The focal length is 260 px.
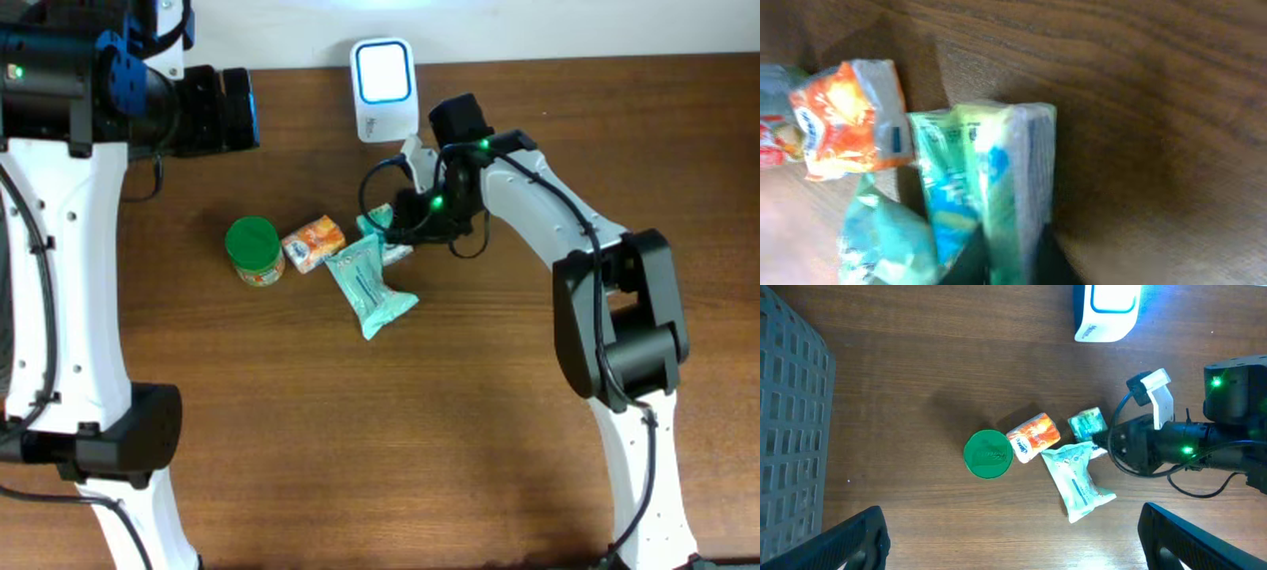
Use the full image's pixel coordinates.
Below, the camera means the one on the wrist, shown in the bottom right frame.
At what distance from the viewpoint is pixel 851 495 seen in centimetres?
39.2

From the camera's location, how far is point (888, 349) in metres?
0.41

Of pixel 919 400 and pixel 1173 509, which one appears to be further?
pixel 1173 509

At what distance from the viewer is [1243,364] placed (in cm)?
25.2

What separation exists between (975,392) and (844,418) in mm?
207

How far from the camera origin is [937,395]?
0.42 m

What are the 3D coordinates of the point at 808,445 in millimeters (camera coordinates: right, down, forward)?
(-270, 23, 332)

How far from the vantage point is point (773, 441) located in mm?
263

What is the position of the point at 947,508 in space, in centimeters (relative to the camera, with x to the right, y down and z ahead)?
(-10.8, 12.9, 41.1)

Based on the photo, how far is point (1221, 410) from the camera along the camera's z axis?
27.1cm

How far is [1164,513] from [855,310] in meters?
0.49

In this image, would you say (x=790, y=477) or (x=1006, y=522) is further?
(x=1006, y=522)

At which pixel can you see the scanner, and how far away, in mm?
[1107,310], 390 mm

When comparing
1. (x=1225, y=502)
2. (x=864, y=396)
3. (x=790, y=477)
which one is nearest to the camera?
(x=790, y=477)

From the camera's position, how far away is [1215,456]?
284mm

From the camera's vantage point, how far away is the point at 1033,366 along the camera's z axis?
1.443 feet

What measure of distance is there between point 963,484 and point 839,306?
34.3cm

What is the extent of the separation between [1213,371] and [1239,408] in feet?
0.15
